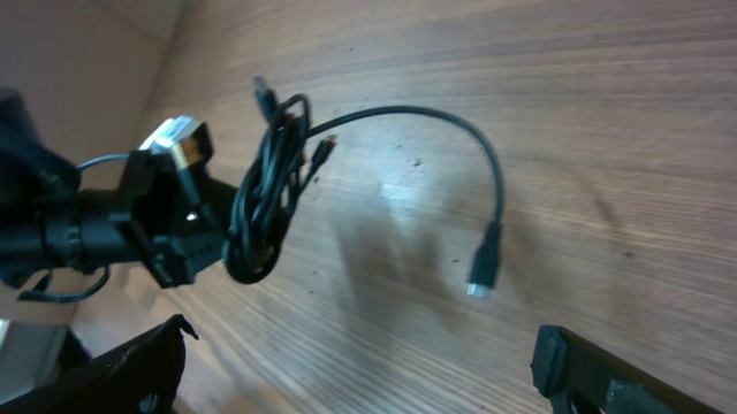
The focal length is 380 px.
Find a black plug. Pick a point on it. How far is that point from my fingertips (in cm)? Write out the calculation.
Where the fingertips would meet: pixel (363, 342), depth: about 9.5 cm
Black plug: pixel (481, 280), depth: about 30.7 cm
Ahead = object depth - fingertip depth = 30.7 - 9.5 = 21.2 cm
Right of the fingertips: about 9.7 cm
Down from the fingertips: about 2.6 cm
Total distance = sqrt(ahead^2 + right^2 + down^2) = sqrt(21.2^2 + 9.7^2 + 2.6^2) = 23.5 cm
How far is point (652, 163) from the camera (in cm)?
26.0
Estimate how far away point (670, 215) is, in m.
0.246
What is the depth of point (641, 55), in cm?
28.1
